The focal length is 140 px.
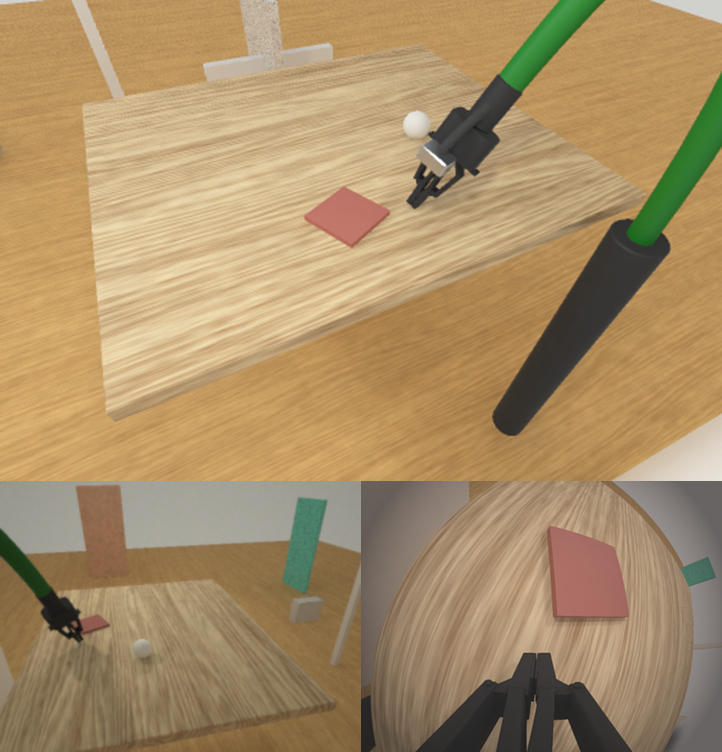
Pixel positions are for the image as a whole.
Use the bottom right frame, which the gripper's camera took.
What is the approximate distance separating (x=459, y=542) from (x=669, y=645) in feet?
1.314

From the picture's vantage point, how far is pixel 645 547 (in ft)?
0.792

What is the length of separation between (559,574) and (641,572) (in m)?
0.188

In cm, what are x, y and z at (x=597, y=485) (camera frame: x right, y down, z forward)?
(14.6, -34.2, 23.5)

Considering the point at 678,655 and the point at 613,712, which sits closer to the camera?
the point at 613,712

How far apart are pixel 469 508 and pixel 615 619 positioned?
0.738ft

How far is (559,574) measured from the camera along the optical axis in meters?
0.129

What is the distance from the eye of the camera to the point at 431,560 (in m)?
0.099

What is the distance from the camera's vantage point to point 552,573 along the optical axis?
130 mm

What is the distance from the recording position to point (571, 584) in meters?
0.132

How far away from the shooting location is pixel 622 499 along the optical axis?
0.272 metres

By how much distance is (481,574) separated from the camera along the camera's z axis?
0.114m

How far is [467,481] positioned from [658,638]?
32.78 inches

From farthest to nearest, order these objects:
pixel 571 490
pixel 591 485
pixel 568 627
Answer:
pixel 591 485 > pixel 571 490 > pixel 568 627

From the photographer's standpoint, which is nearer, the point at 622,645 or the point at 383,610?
the point at 622,645

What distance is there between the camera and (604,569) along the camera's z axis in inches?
6.00

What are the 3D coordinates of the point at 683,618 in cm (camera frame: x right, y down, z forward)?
(45.5, 0.6, 28.5)
